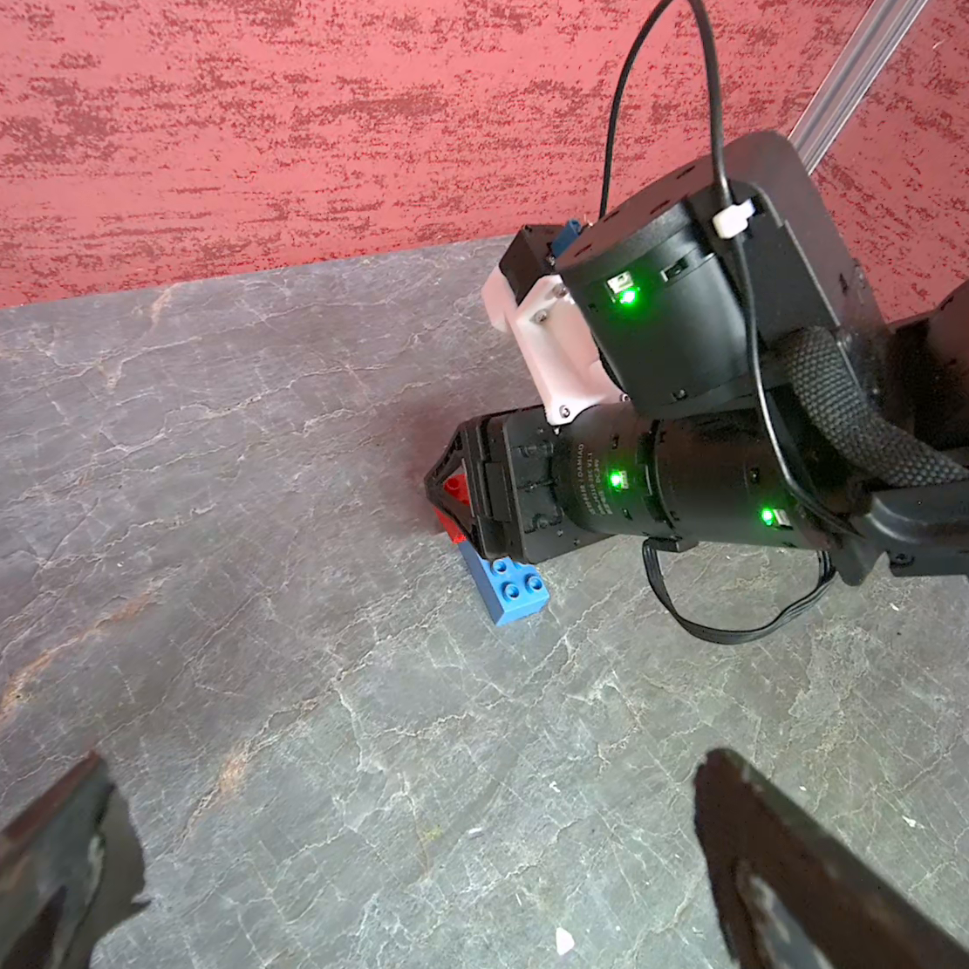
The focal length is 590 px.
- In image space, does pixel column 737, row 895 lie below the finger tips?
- yes
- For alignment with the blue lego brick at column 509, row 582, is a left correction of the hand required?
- no
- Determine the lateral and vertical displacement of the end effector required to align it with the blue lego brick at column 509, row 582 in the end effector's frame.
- right by 2.4 inches / down by 5.3 inches
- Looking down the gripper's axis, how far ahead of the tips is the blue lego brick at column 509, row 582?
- approximately 8.4 inches
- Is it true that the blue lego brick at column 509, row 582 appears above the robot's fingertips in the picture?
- yes
